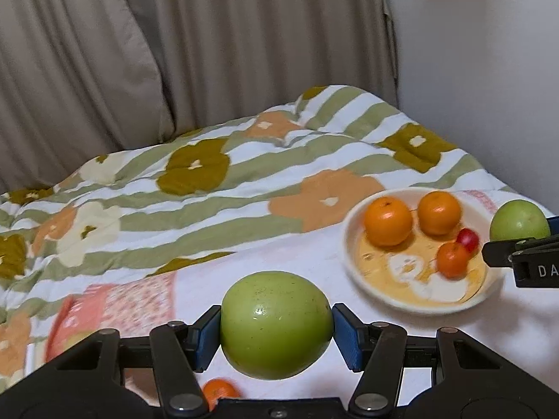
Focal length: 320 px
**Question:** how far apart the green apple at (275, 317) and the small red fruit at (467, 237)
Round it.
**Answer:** 0.30 metres

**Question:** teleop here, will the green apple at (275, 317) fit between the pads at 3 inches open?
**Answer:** Yes

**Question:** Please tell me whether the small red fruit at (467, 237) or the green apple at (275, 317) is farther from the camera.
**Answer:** The small red fruit

